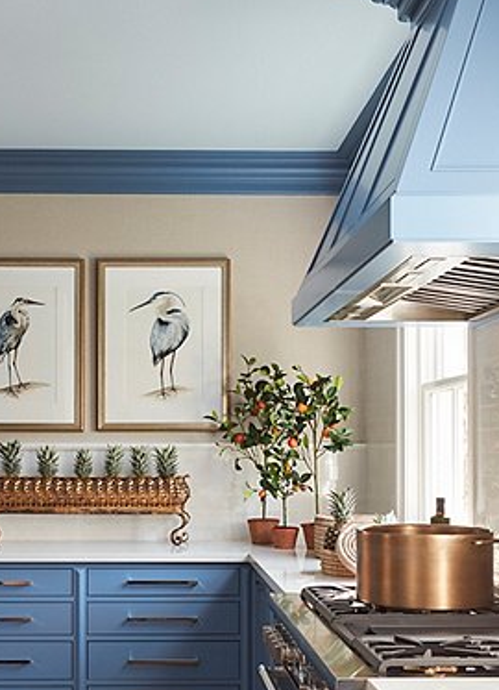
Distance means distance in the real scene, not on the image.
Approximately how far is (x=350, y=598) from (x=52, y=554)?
1845 millimetres

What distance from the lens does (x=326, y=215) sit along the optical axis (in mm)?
5352

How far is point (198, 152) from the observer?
5184 mm

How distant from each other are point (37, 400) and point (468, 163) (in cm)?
344

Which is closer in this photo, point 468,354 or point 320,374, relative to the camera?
point 468,354

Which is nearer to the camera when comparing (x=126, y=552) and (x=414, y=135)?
(x=414, y=135)

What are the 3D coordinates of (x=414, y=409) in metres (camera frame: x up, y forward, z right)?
(-0.27, 4.54, 0.68)

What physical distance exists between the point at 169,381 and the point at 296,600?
2096mm

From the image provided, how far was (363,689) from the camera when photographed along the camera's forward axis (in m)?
2.12

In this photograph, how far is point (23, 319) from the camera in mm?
5180

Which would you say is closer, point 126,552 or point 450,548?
point 450,548

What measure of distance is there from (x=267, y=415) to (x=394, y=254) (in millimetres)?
2882

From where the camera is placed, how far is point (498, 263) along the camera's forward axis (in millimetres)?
2499

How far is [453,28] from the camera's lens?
220 cm

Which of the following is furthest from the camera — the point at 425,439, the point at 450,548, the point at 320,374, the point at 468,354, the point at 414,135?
the point at 320,374

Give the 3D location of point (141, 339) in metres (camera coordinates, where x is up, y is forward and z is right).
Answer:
(0.03, 5.22, -0.52)

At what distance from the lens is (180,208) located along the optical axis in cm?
530

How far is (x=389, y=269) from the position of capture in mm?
2293

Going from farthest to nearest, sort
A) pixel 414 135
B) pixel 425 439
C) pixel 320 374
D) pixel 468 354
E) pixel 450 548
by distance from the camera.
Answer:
pixel 320 374 → pixel 425 439 → pixel 468 354 → pixel 450 548 → pixel 414 135

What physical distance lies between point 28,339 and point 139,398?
0.60m

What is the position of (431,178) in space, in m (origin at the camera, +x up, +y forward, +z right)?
(0.30, 2.06, 0.33)

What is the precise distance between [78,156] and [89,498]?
1.60 m

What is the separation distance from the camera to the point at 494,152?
2.09 m
